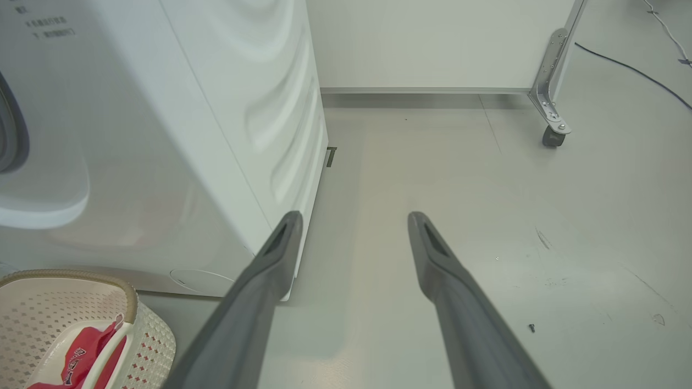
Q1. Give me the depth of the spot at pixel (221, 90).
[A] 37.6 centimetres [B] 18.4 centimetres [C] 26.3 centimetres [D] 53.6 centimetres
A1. C

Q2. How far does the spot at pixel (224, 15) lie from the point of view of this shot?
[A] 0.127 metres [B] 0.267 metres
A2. B

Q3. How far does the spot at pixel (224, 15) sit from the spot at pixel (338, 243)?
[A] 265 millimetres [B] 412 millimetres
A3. B

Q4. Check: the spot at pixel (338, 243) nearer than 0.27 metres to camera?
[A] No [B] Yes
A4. A

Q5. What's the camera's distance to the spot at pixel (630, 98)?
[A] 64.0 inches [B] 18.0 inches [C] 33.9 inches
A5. C

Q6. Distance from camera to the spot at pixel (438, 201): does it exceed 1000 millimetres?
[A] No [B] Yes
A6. A

